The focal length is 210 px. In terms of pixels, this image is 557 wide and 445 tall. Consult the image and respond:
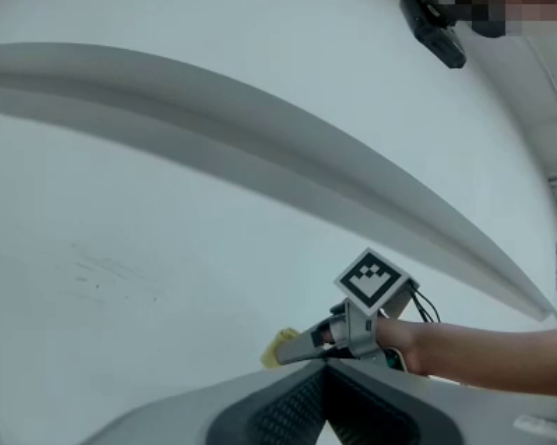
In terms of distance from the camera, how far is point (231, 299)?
0.472 m

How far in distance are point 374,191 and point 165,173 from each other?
59.5 cm

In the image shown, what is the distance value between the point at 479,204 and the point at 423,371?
0.757 m

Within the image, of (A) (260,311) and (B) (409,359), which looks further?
(A) (260,311)

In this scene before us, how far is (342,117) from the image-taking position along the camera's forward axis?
0.462 m

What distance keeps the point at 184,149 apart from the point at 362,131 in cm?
43.8

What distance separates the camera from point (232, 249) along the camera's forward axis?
0.503 m

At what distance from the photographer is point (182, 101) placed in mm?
523

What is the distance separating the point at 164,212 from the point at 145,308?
0.223 meters

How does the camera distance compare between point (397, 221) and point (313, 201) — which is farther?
point (397, 221)

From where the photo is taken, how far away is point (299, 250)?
1.774ft

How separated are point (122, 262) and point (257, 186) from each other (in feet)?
1.220

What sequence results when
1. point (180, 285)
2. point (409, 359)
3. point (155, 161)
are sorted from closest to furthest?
point (409, 359), point (180, 285), point (155, 161)

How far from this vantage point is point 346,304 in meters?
0.203

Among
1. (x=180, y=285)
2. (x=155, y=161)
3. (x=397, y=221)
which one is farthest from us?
(x=397, y=221)

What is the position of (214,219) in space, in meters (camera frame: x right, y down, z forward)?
(-0.154, -0.009, 0.511)

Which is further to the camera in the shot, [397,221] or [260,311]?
[397,221]

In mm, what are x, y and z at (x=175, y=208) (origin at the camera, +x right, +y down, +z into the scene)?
(-245, -38, 495)

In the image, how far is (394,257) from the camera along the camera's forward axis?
61.2 centimetres

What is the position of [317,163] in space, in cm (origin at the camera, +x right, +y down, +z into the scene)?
(11.0, -17.2, 60.6)

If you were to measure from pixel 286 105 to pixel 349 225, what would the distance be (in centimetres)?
36.0

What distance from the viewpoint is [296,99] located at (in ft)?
1.445

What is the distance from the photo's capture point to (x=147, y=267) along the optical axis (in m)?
0.448
